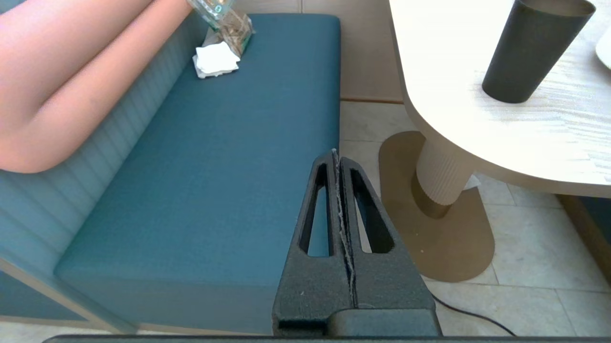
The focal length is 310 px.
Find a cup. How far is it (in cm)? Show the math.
Pixel: (534, 49)
Edge pixels: (505, 23), (556, 61)
Apparent size = sqrt((556 - 505)^2 + (61 - 23)^2) = 64 px
Physical size: about 7.8 cm
Depth = focal length * physical size / apparent size = 310 * 7.8 / 64 = 37.8 cm
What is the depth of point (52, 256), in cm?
61.4
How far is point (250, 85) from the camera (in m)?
1.004
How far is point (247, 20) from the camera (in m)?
1.175
